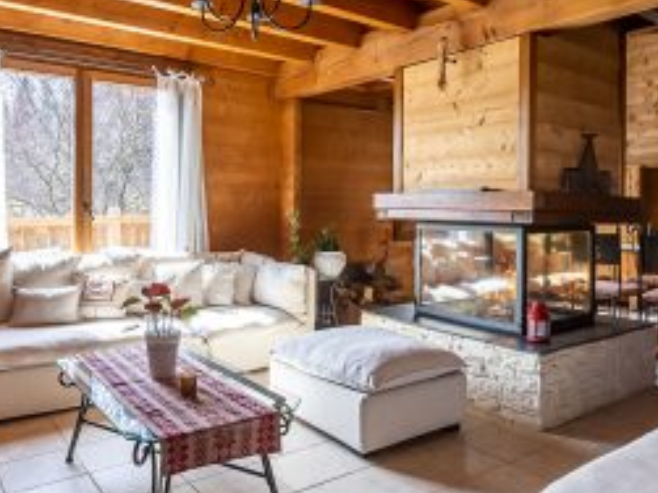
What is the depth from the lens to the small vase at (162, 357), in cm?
239.6
